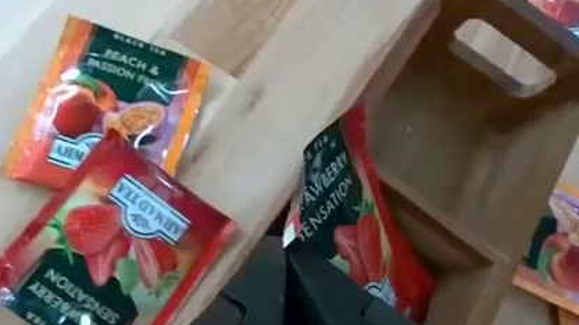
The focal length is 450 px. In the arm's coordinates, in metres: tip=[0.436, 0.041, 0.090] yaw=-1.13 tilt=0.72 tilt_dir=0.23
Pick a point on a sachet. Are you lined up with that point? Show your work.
Sachet: at (350, 229)
Where the gripper would land, going straight down: (240, 297)
Gap right in the image ≈ 0.023 m
Gap up in the image ≈ 0.013 m
Image right, in the arm's axes = (cos(yaw), sin(yaw)) = (cos(-1.13), sin(-1.13)) = (0.427, -0.904)
Image up, in the arm's axes = (-sin(yaw), cos(yaw)) = (0.904, 0.427)
Move = gap right × image right + gap up × image up = 0.023 × (0.427, -0.904) + 0.013 × (0.904, 0.427) = (0.022, -0.015) m
Goal = tip + move = (0.436, 0.041) + (0.022, -0.015) = (0.458, 0.026) m
Distance to move = √(0.022² + (-0.015)²) = 0.027 m
Lined up (within 0.02 m)? 0.027 ≥ 0.02, so no
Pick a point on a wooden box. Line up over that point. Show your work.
Wooden box: at (468, 209)
Where the gripper would land, going straight down: (240, 297)
Gap right in the image ≈ 0.093 m
Gap up in the image ≈ 0.035 m
Image right, in the arm's axes = (cos(yaw), sin(yaw)) = (cos(-1.13), sin(-1.13)) = (0.427, -0.904)
Image up, in the arm's axes = (-sin(yaw), cos(yaw)) = (0.904, 0.427)
Move = gap right × image right + gap up × image up = 0.093 × (0.427, -0.904) + 0.035 × (0.904, 0.427) = (0.071, -0.069) m
Goal = tip + move = (0.436, 0.041) + (0.071, -0.069) = (0.507, -0.028) m
Distance to move = √(0.071² + (-0.069)²) = 0.099 m
Lined up before moving (within 0.02 m)? 0.099 ≥ 0.02, so no
